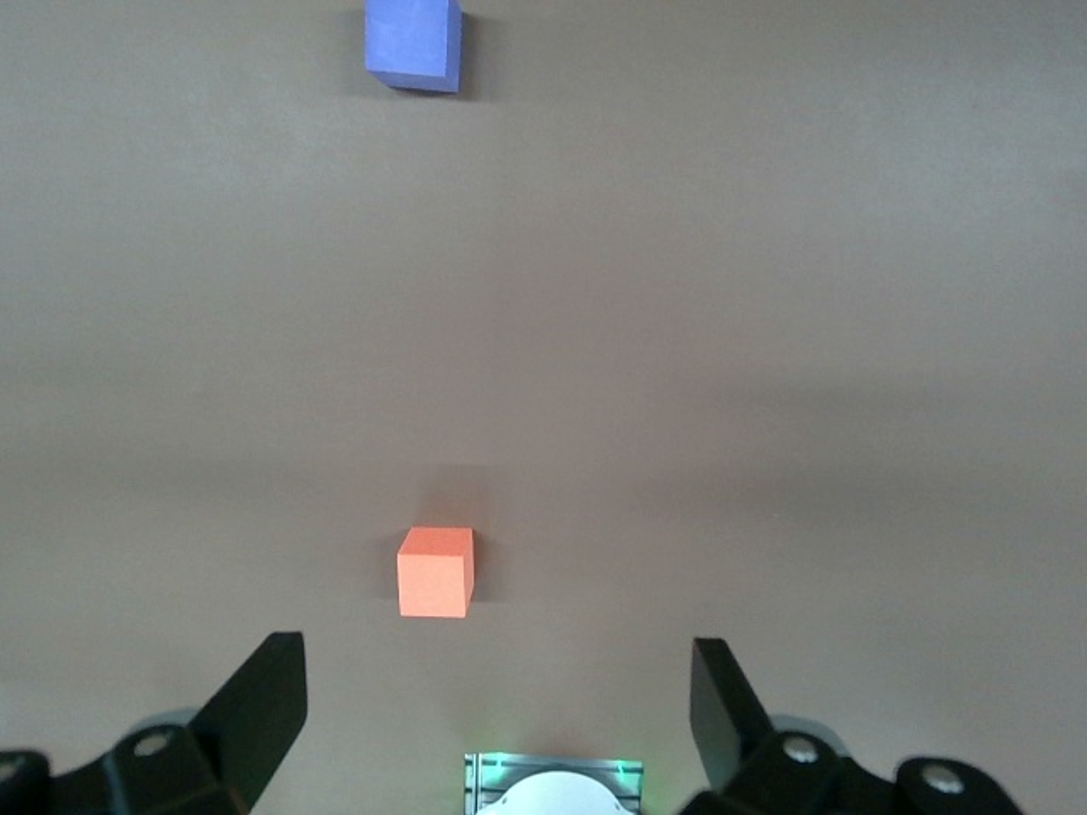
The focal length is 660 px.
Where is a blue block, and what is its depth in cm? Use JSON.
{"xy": [413, 34], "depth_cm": 47.1}
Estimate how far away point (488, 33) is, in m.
0.520
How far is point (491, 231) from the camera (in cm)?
56.3
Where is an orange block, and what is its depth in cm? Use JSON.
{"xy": [435, 564], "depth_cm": 58.7}
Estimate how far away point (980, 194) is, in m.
0.545
